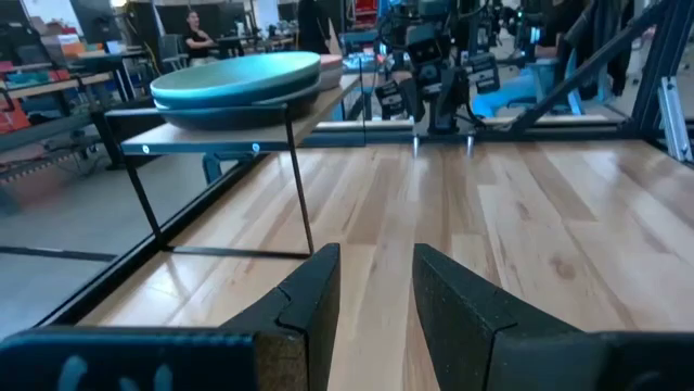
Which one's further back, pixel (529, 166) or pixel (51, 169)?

pixel (51, 169)

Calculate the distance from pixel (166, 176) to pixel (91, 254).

1.20 metres

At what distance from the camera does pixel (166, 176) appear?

3.17 metres

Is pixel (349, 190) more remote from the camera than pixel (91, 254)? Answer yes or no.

no

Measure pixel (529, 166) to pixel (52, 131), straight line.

3.79 metres

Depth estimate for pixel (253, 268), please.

0.41 metres

